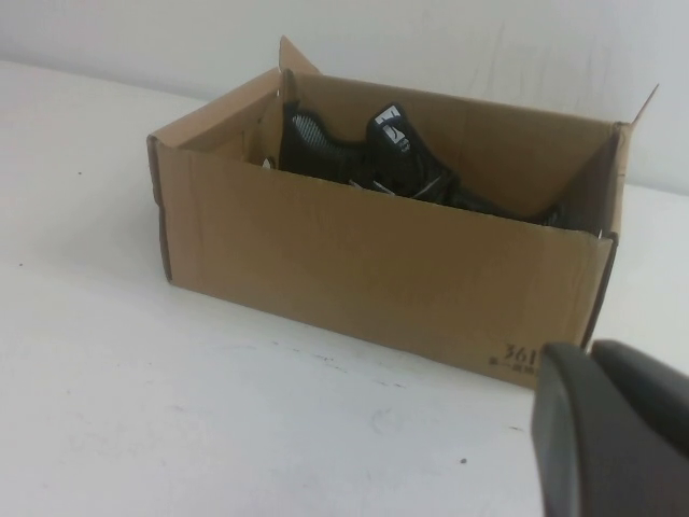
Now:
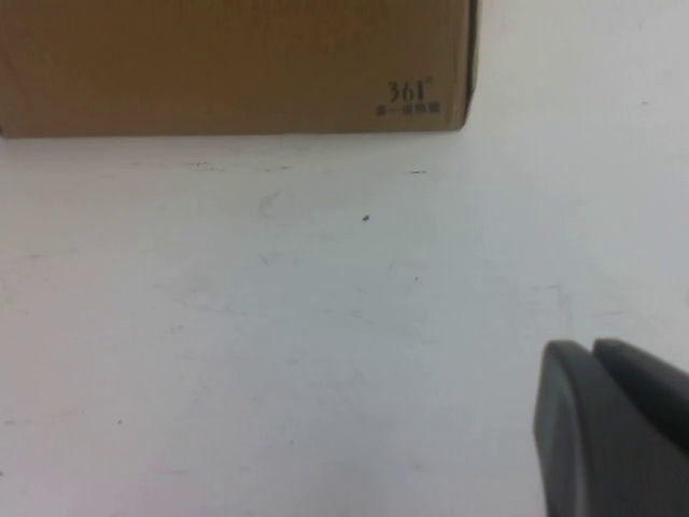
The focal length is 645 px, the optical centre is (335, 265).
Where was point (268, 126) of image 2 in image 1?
[392, 342]
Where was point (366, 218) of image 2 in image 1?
[463, 461]
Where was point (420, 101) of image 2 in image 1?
[530, 365]
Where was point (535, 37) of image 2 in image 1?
[641, 323]
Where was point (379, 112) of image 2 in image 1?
[491, 362]
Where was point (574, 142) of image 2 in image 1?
hidden
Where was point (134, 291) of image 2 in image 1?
[253, 469]
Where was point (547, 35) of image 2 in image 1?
[652, 324]
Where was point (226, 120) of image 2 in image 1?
[358, 326]
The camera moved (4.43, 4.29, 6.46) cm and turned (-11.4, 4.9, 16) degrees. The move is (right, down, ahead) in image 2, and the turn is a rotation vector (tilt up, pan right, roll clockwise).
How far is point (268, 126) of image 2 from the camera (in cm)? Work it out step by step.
Match in image 1: (392, 342)
Lens distortion: small
With the camera's turn undone = (392, 342) rotated by (11.4, -4.9, -16) degrees = (338, 204)
Shift in y = 204 − 126 = 78 px
Pixels from centre = 204 − 265 = -61 px
Depth = (focal length × move down − pixels from centre × move ahead) ÷ shift = (645 × 4.29 − (-61) × 6.46) ÷ 78 = (2767.05 − (-394.06)) ÷ 78 = 3161.11 ÷ 78 = 40.5 cm
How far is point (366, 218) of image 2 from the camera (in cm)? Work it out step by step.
Match in image 1: (463, 461)
Lens distortion: small
With the camera's turn undone = (463, 461) rotated by (11.4, -4.9, -16) degrees = (433, 294)
Shift in y = 294 − 218 = 76 px
Pixels from centre = 294 − 265 = 29 px
Depth = (focal length × move down − pixels from centre × move ahead) ÷ shift = (645 × 4.29 − 29 × 6.46) ÷ 76 = (2767.05 − 187.34) ÷ 76 = 2579.71 ÷ 76 = 33.9 cm
